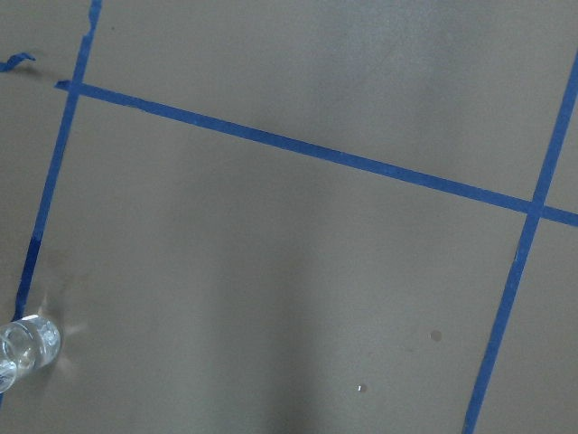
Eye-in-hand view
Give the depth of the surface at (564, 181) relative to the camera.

around 334 millimetres

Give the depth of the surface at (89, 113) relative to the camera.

around 366 millimetres

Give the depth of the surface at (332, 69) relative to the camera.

around 348 millimetres

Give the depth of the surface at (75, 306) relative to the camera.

around 371 millimetres

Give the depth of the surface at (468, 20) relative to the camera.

around 338 millimetres

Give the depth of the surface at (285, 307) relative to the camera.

around 356 millimetres

